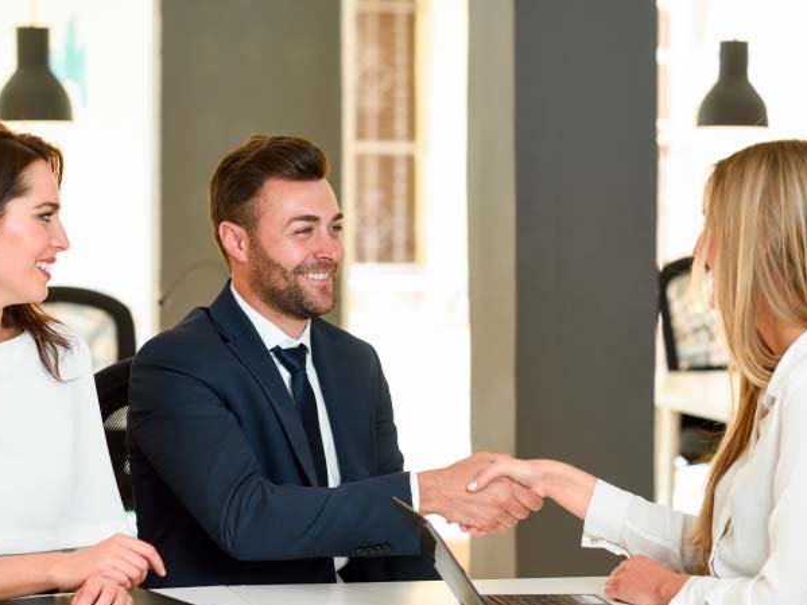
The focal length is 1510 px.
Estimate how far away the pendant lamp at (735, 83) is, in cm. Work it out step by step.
Opposite edges: (731, 40), (731, 126)
True size ≈ 31.3 cm
Size in the image = 126 − 40 = 86 px
Distance from the camera = focal length × true size / size in the image = 1510 × 31.3 / 86 = 549.6 cm
